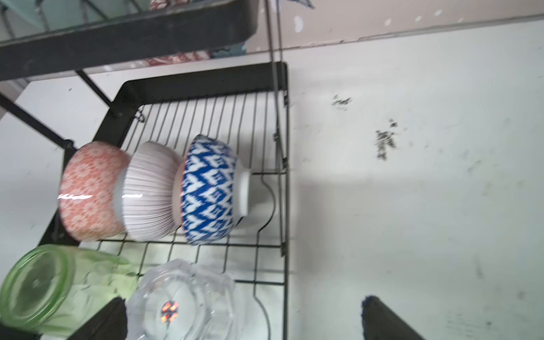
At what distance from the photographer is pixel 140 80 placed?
0.380 metres

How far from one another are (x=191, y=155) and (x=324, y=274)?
0.187m

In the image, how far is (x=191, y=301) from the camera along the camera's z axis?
0.167 meters

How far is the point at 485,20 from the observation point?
463 mm

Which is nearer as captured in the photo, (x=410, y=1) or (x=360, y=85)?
(x=360, y=85)

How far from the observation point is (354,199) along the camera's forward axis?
0.309 metres

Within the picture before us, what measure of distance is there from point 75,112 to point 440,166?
2.184ft

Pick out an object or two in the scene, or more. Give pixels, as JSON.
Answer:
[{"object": "clear glass", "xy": [182, 316]}, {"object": "green glass", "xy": [55, 291]}]

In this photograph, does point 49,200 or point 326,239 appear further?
point 49,200

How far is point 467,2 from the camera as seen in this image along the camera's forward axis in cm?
44.4

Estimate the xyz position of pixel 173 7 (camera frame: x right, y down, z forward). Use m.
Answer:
(-0.041, -0.062, 0.094)

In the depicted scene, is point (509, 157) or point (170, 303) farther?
point (509, 157)

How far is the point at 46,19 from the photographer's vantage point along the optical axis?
0.339ft

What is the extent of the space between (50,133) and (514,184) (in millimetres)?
534

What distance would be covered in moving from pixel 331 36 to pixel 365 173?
30.4cm

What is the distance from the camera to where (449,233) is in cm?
27.9

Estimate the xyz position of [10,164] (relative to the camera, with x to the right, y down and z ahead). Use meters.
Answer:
(-0.531, -0.011, 0.418)

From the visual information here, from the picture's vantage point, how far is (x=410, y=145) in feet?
1.112
